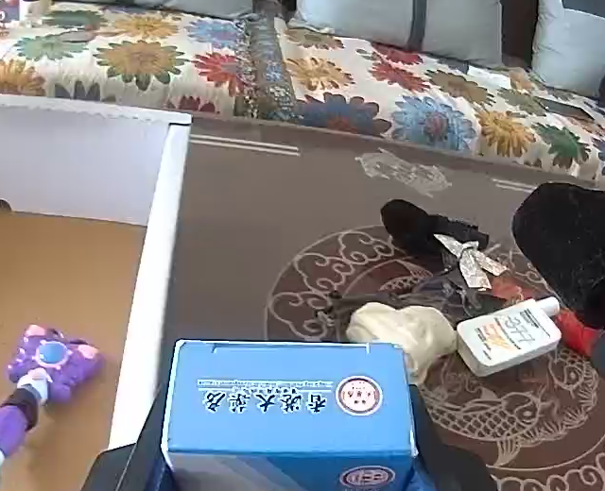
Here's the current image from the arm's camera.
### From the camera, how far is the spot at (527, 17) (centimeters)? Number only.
152.5

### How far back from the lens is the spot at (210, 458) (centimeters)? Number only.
8.9

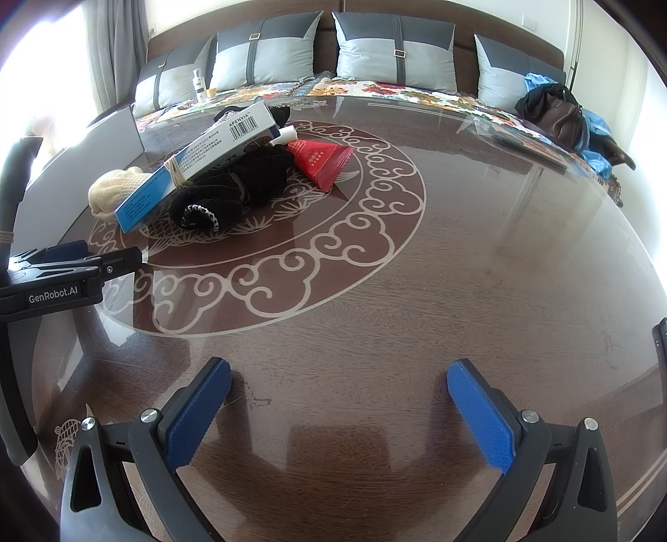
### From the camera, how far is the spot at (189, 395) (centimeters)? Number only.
7.6

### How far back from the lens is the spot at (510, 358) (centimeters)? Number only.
11.4

